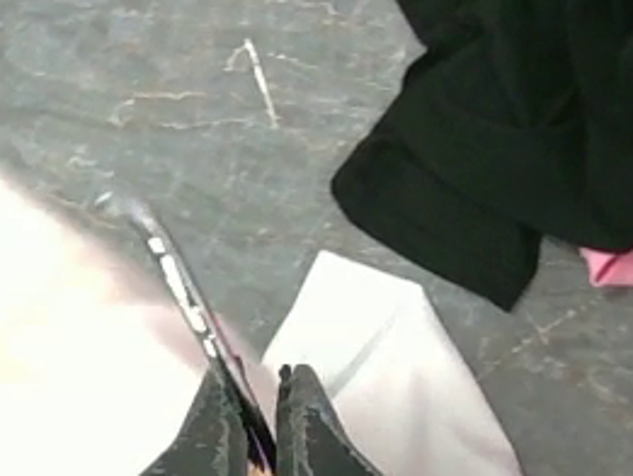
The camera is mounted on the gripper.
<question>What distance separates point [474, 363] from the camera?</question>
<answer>From the lens, point [474, 363] is about 20.6 in away.</answer>
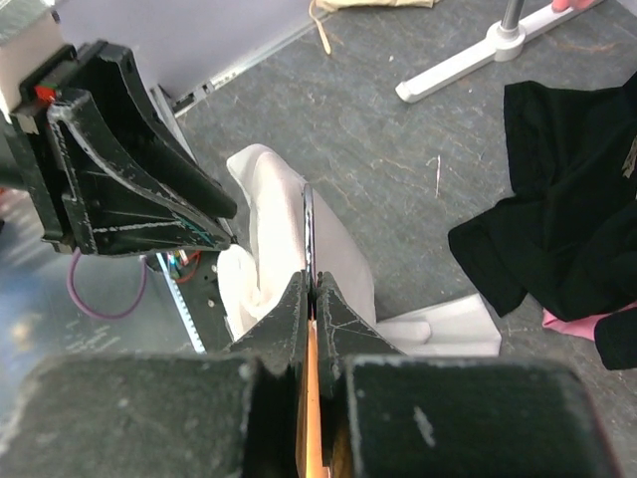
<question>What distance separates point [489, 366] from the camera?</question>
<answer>From the lens, point [489, 366] is about 1.3 in away.</answer>
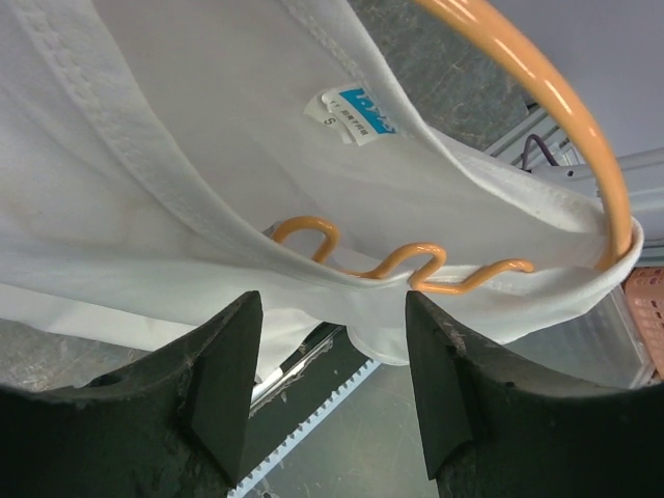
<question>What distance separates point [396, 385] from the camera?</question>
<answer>From the lens, point [396, 385] is about 19.0 in away.</answer>
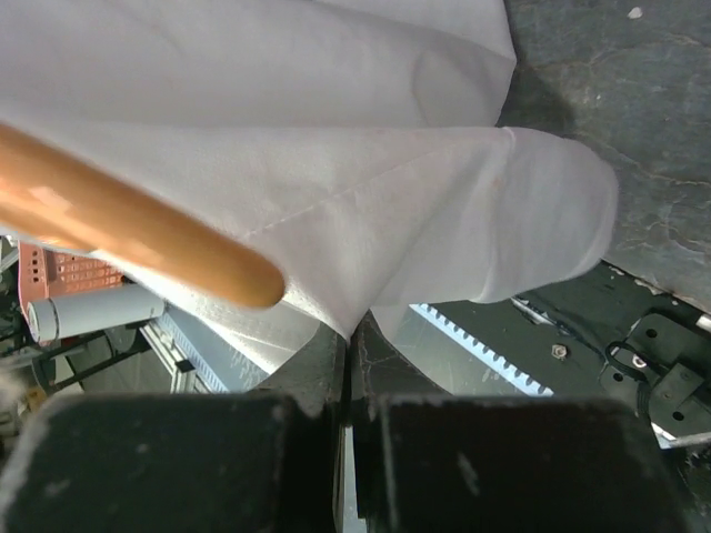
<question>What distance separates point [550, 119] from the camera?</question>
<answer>From the lens, point [550, 119] is about 12.6 in away.</answer>
